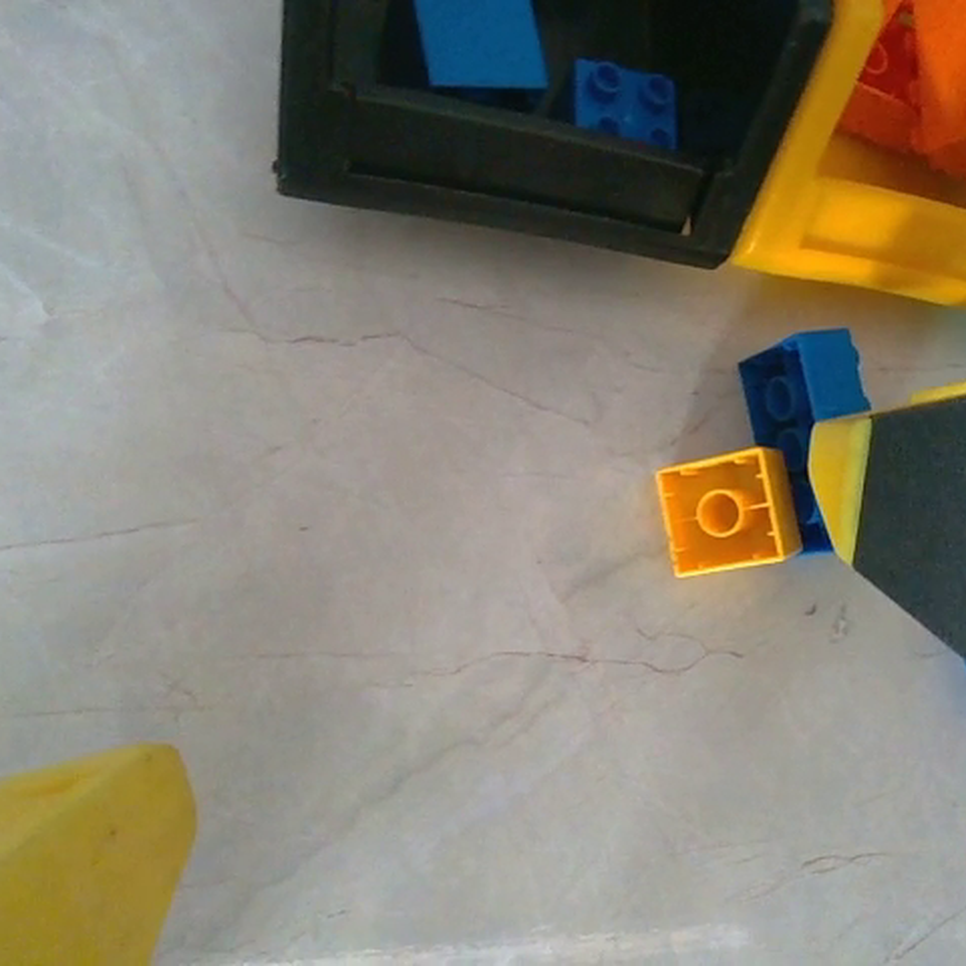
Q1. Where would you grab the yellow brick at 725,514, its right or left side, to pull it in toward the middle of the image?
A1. left

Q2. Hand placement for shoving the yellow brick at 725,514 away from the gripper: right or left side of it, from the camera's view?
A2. left

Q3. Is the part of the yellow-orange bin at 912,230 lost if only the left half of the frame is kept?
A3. yes

